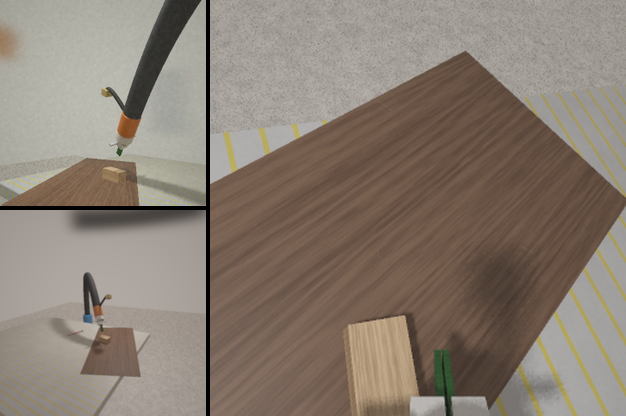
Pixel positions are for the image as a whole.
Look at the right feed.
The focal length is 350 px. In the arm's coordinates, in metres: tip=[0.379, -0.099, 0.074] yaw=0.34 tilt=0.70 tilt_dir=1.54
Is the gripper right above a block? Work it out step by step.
Block: at (379, 376)
Where the gripper would land if it went straight down: (405, 369)
Error right in the image: about -0.024 m
Error up in the image: about -0.005 m
Image right, in the arm's axes = (cos(yaw), sin(yaw)) = (cos(0.34), sin(0.34)) = (0.943, 0.333)
Image up, in the arm's axes = (-sin(yaw), cos(yaw)) = (-0.333, 0.943)
Move = error right * image right + error up * image up = -0.024 * (0.943, 0.333) + (-0.005) * (-0.333, 0.943) = (-0.021, -0.013) m
New position = tip + move = (0.379, -0.099) + (-0.021, -0.013) = (0.358, -0.112) m
Distance to move = sqrt((-0.021)^2 + (-0.013)^2) = 0.025 m
Lined up (within 0.02 m)? 0.025 >= 0.02, so no
